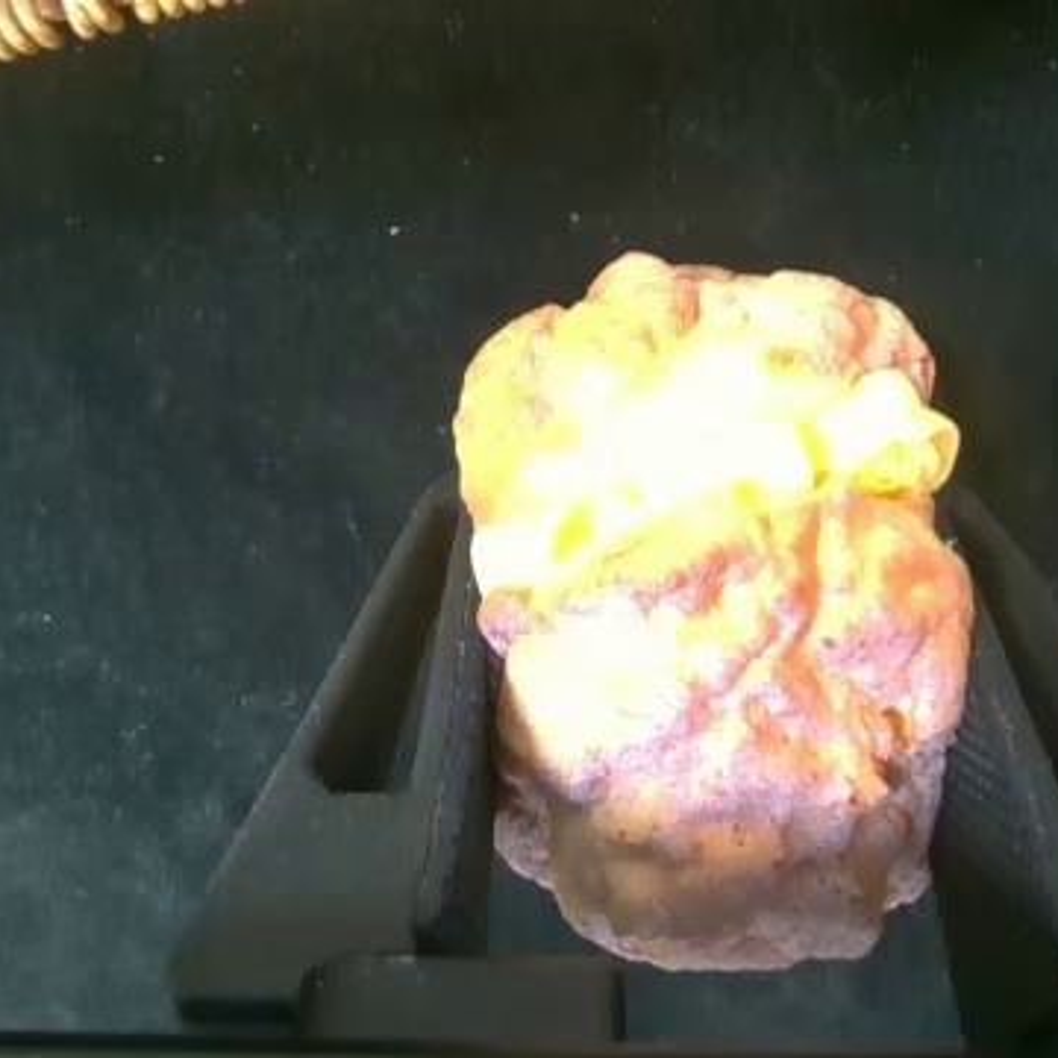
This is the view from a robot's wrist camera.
What is the real-world size of the lumpy tan-brown bun at its longest?
(A) 3.4 centimeters (B) 1.6 centimeters (C) 7.1 centimeters

C

Tell me how wide the lumpy tan-brown bun is.
(A) 4.7 centimeters (B) 2.5 centimeters (C) 1.4 centimeters (D) 8.7 centimeters

A

camera to the lumpy tan-brown bun distance pls
(A) 2.5 centimeters (B) 9.1 centimeters (C) 4.7 centimeters (D) 1.3 centimeters

B

